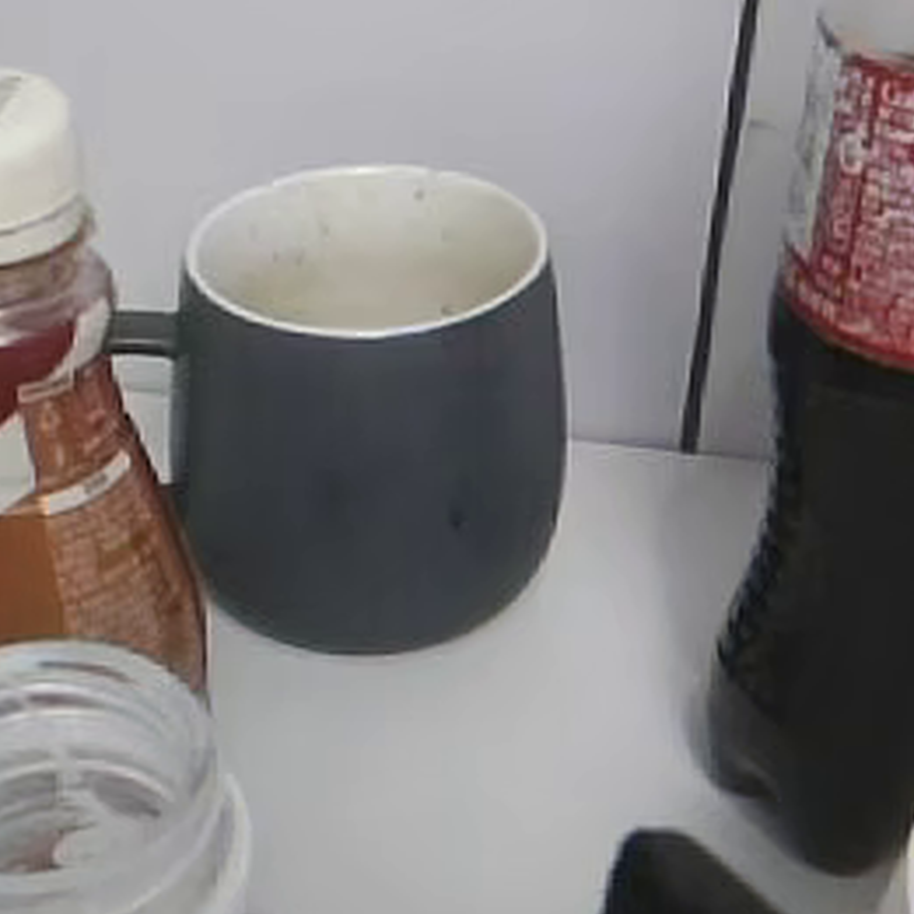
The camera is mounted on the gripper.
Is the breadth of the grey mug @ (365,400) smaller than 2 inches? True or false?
false

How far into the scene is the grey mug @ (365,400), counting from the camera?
Along the camera's viewing axis, the grey mug @ (365,400) is 33.3 centimetres out.

